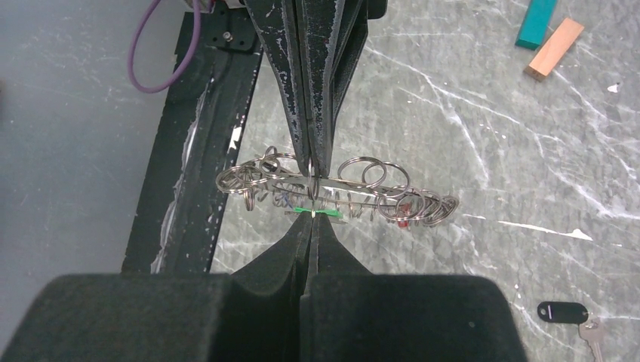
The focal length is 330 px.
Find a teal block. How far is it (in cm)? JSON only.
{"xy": [535, 23], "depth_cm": 39.2}
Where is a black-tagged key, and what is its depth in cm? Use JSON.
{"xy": [567, 311], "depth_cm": 35.4}
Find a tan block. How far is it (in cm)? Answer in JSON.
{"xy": [556, 49], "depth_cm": 38.3}
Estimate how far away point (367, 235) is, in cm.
39.7
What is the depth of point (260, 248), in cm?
41.3
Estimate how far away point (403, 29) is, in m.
0.425
